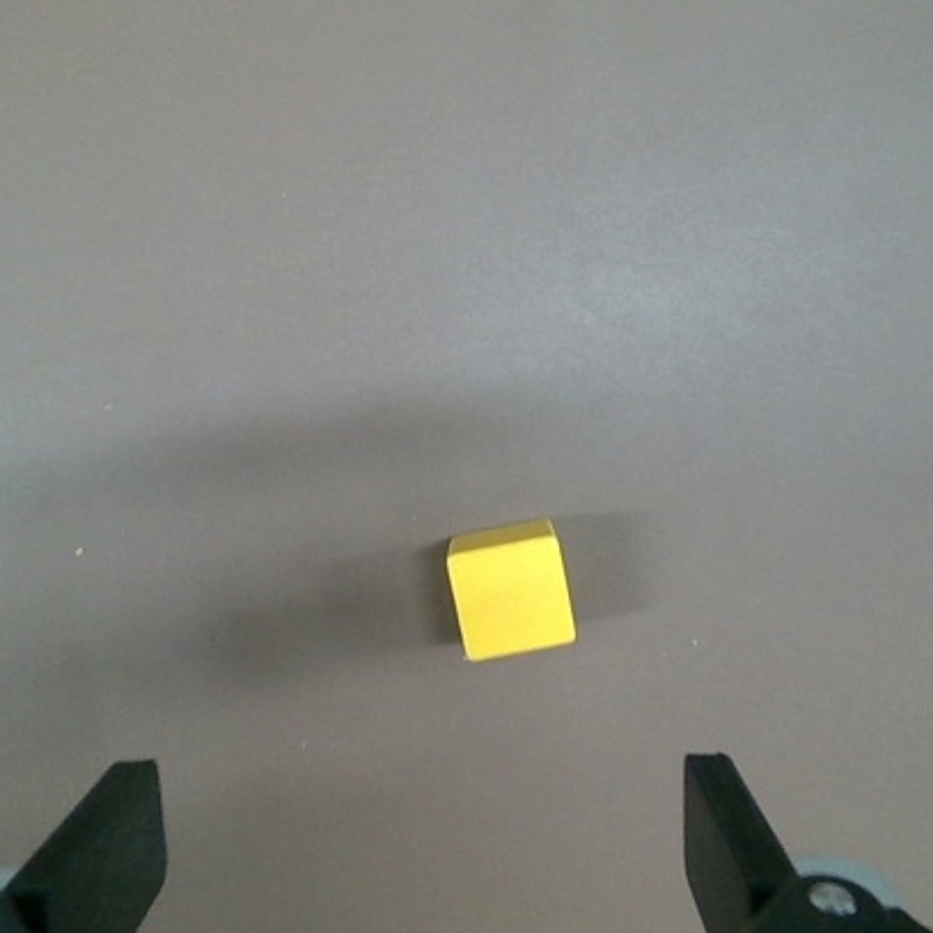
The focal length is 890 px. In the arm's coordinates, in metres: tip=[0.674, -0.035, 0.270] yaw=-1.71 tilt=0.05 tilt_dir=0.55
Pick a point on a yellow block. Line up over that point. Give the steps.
Yellow block: at (510, 585)
Where the gripper would land: (471, 537)
Gap right in the image ≈ 0.018 m
Gap up in the image ≈ -0.019 m
Image right, in the arm's axes = (cos(yaw), sin(yaw)) = (cos(-1.71), sin(-1.71)) = (-0.139, -0.990)
Image up, in the arm's axes = (-sin(yaw), cos(yaw)) = (0.990, -0.139)
Move = gap right · image right + gap up · image up = 0.018 · (-0.139, -0.990) + (-0.019) · (0.990, -0.139) = (-0.021, -0.015) m
Goal = tip + move = (0.674, -0.035) + (-0.021, -0.015) = (0.653, -0.050) m
Distance to move = √((-0.021)² + (-0.015)²) = 0.026 m
Already lined up (within 0.02 m)? 0.026 ≥ 0.02, so no
